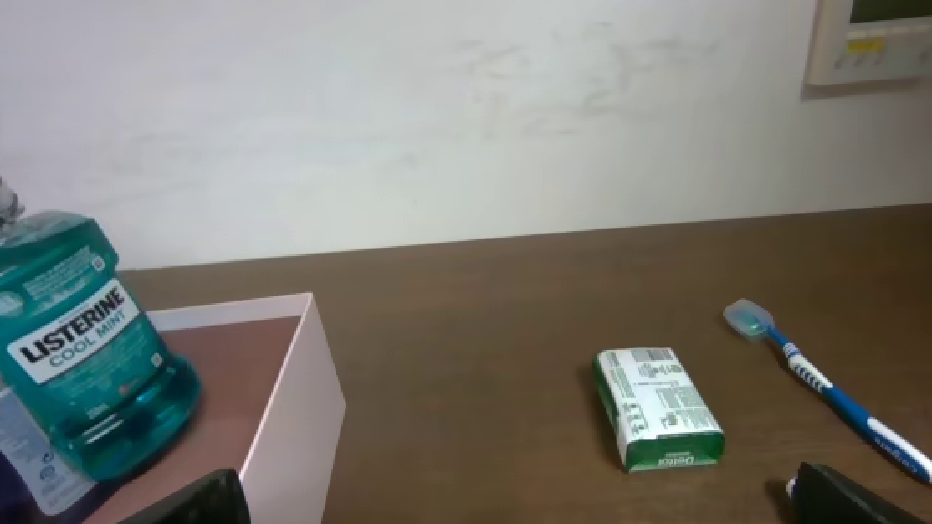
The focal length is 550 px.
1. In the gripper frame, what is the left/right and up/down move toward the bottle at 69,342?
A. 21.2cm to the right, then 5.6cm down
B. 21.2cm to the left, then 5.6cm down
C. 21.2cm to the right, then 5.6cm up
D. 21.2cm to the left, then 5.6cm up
B
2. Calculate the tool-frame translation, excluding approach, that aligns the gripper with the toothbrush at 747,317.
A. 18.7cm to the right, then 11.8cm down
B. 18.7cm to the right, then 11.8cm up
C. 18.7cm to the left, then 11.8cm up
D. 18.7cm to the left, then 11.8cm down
A
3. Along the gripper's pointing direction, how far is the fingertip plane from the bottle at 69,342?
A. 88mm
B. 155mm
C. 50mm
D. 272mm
B
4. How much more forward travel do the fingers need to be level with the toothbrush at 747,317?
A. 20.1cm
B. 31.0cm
B
